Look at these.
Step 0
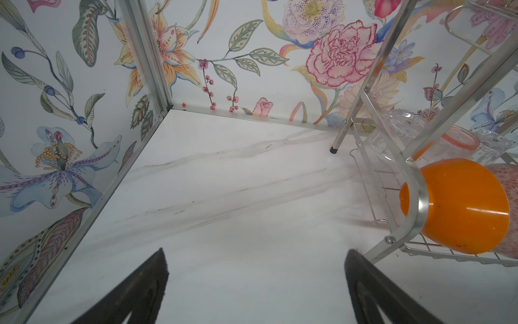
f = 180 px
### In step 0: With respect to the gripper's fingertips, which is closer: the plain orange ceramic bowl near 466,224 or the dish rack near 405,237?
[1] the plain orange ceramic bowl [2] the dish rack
[2] the dish rack

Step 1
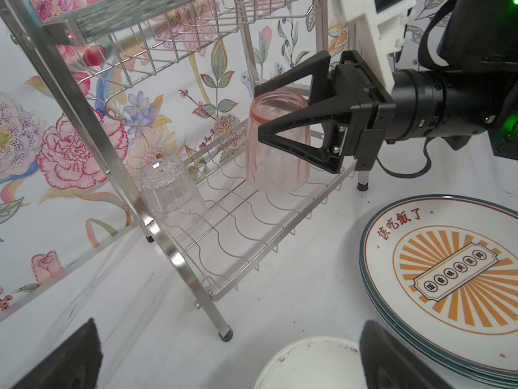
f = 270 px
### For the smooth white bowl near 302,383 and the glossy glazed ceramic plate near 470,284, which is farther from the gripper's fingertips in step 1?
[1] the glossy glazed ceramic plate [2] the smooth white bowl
[1] the glossy glazed ceramic plate

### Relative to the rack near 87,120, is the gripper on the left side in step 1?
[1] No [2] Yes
[1] No

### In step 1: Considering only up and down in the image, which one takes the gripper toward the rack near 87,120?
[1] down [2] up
[2] up

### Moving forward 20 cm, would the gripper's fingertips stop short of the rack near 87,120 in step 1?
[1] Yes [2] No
[2] No

